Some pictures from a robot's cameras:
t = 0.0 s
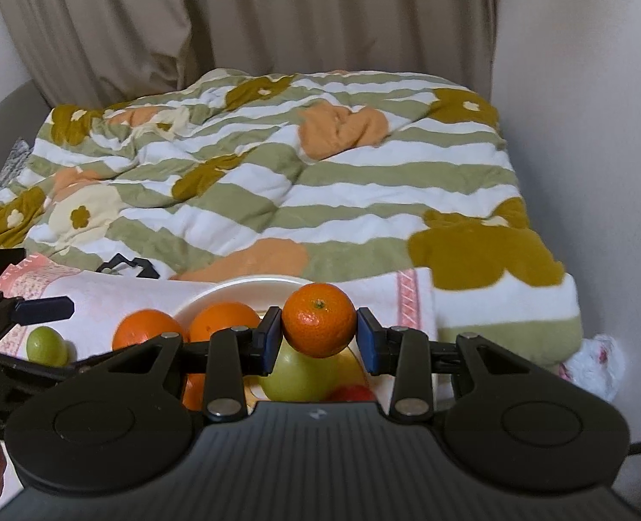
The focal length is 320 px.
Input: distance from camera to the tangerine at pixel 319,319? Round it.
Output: The camera is 13cm from the tangerine at pixel 319,319.
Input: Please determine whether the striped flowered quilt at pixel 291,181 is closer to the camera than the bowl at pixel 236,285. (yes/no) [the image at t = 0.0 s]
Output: no
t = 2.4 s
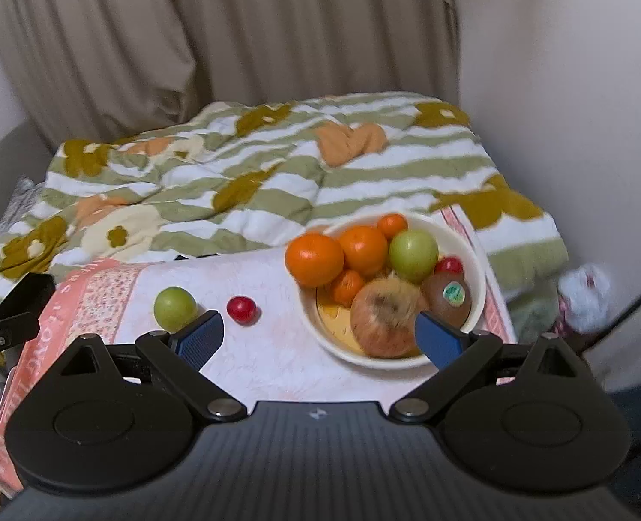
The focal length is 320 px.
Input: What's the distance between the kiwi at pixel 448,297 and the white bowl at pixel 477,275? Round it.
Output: ~6cm
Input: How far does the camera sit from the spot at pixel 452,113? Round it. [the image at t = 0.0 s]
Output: Estimated at 74cm.
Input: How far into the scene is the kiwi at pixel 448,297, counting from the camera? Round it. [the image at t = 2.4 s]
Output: About 28cm from the camera.
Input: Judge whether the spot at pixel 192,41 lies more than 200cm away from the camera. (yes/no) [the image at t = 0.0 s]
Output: no
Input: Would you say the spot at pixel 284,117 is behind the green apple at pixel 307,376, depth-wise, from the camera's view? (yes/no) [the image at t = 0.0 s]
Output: yes
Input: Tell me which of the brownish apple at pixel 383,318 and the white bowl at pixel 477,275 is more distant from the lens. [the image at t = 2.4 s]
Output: The white bowl is deeper.
